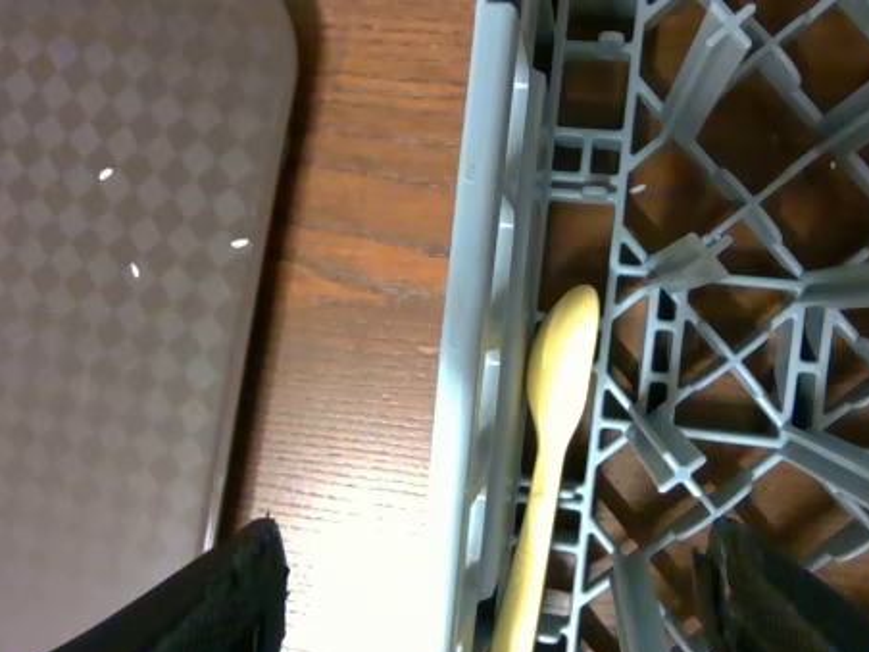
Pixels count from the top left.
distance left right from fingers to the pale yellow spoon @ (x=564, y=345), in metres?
Right: 0.026 metres.
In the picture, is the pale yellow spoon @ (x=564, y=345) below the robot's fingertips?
No.
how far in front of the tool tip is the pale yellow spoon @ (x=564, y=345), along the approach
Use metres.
0.117 metres.
